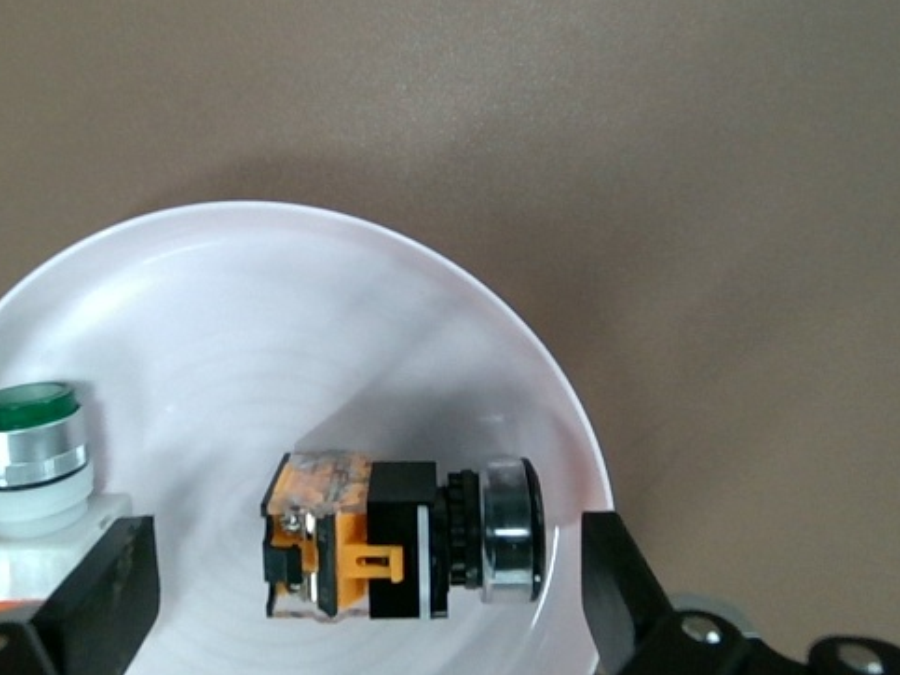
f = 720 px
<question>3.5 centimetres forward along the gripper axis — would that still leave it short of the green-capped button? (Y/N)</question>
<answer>N</answer>
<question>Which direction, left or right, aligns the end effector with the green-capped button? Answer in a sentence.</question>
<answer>Pretty sure it's left.</answer>
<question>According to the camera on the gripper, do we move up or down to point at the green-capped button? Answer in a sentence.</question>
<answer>It's up.</answer>
